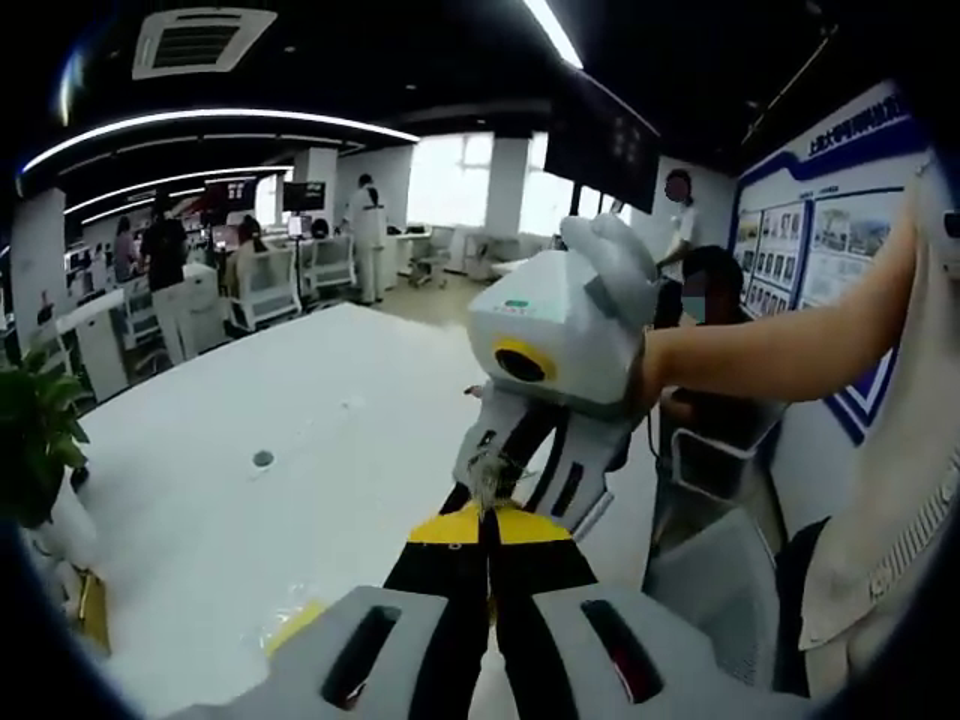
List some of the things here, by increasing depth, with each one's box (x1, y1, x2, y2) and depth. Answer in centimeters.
1. black wall-mounted screen: [544, 76, 660, 213]; 72.4 cm
2. white office chair: [230, 249, 302, 332]; 202.0 cm
3. black wall-mounted screen: [284, 182, 326, 212]; 289.2 cm
4. white office chair: [304, 236, 357, 291]; 291.3 cm
5. computer monitor: [288, 216, 309, 237]; 300.0 cm
6. white office chair: [410, 232, 452, 288]; 471.1 cm

